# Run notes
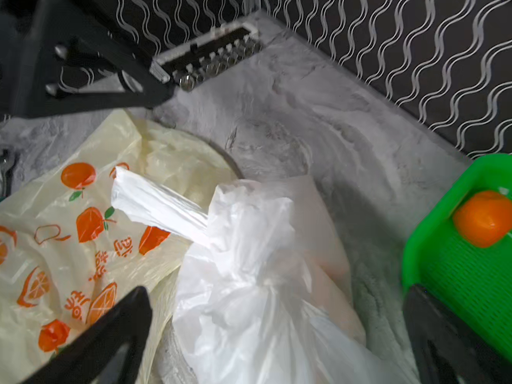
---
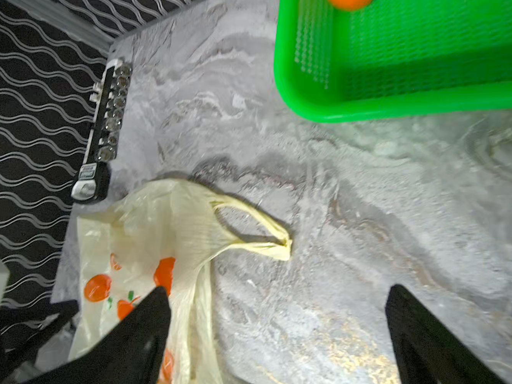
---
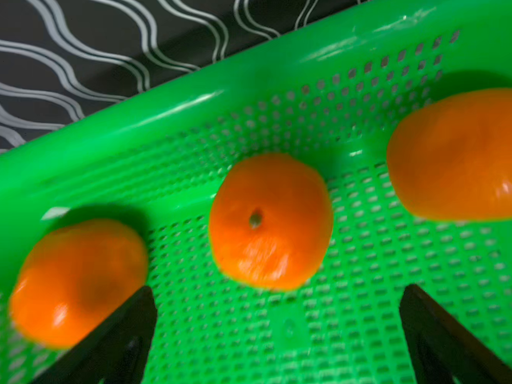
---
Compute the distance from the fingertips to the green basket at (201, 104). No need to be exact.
82 mm

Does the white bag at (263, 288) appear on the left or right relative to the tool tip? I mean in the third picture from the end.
left

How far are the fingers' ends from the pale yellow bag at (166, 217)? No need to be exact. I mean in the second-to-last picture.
353 mm

